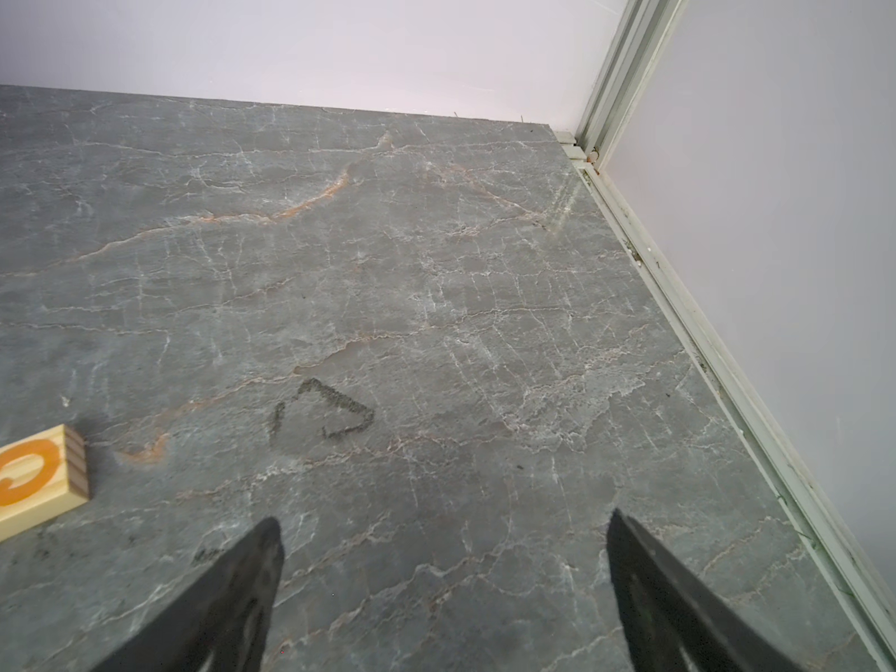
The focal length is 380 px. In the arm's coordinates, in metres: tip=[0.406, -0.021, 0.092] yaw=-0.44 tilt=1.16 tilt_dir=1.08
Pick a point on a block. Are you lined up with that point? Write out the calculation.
Block: at (24, 481)
Where the gripper would land if it went straight down: (420, 588)
Gap right in the picture ~ -0.152 m
Gap up in the picture ~ 0.026 m
Picture right, in the arm's axes = (cos(yaw), sin(yaw)) = (cos(-0.44), sin(-0.44)) = (0.905, -0.426)
Picture up, in the arm's axes = (-sin(yaw), cos(yaw)) = (0.426, 0.905)
Move = gap right * picture right + gap up * picture up = -0.152 * (0.905, -0.426) + 0.026 * (0.426, 0.905) = (-0.126, 0.088) m
Target = tip + move = (0.406, -0.021) + (-0.126, 0.088) = (0.280, 0.067) m
Length of the move = sqrt((-0.126)**2 + 0.088**2) = 0.154 m
Lined up (within 0.02 m)? 0.154 >= 0.02, so no
